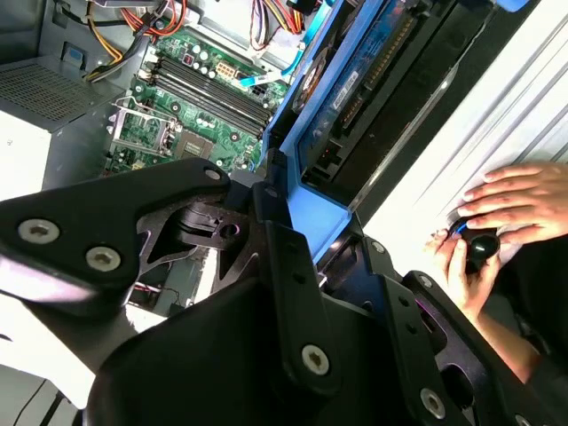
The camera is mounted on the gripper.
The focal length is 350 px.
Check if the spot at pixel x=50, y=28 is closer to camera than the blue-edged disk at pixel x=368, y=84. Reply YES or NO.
NO
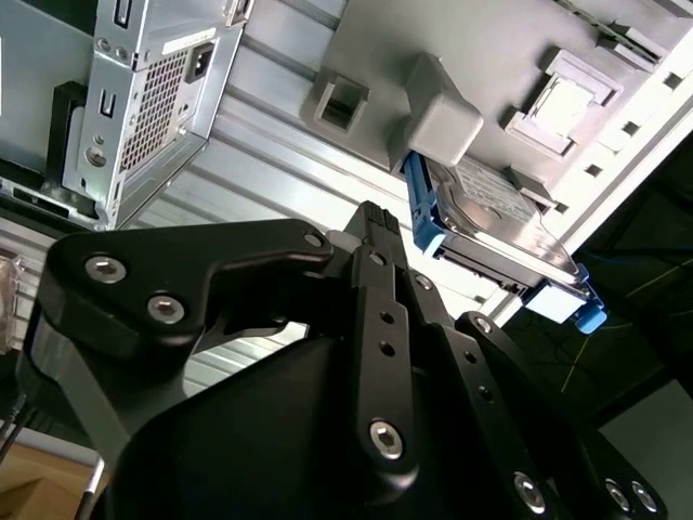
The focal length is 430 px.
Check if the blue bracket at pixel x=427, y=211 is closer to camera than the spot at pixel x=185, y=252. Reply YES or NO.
NO
